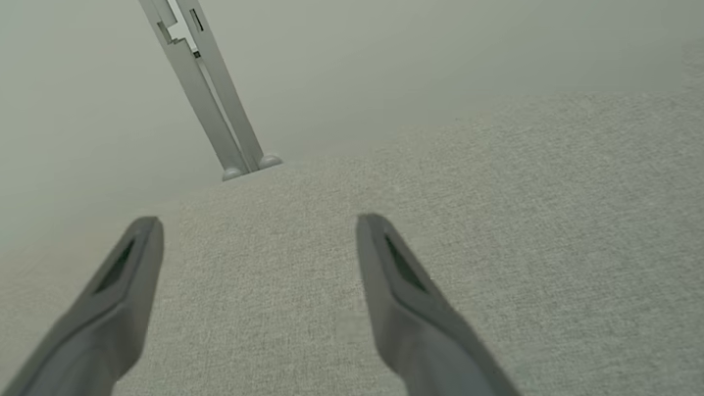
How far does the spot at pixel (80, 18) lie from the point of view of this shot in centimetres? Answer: 64.9
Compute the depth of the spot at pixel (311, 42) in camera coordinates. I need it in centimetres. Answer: 71.1
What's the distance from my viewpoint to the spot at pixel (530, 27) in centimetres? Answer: 73.6
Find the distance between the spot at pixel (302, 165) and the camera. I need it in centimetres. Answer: 46.2
